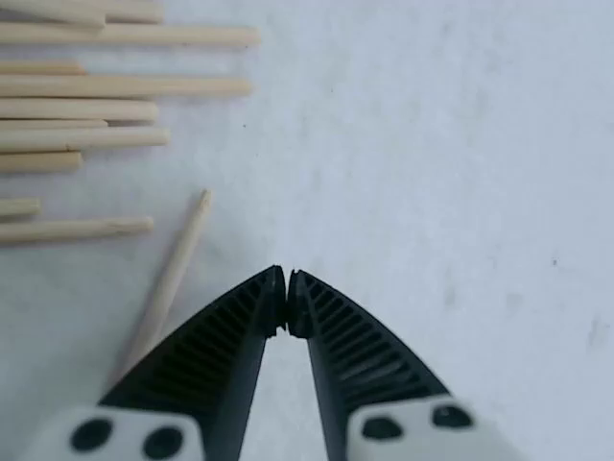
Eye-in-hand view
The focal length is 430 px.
depth from camera for pixel (356, 446)
Give it in cm. Answer in JSON.
Answer: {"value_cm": 7.2}
Along the viewing direction, how far away is pixel (579, 307)? Give it in cm. Answer in JSON.
Answer: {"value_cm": 21.7}
Please compare pixel (173, 376) and pixel (432, 99) and say which is nearer to the camera. Answer in JSON.
Answer: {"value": "pixel (173, 376)"}
Please tell me the depth of pixel (271, 316) as seen from the camera. Give it in cm. Answer in JSON.
Answer: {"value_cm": 12.4}
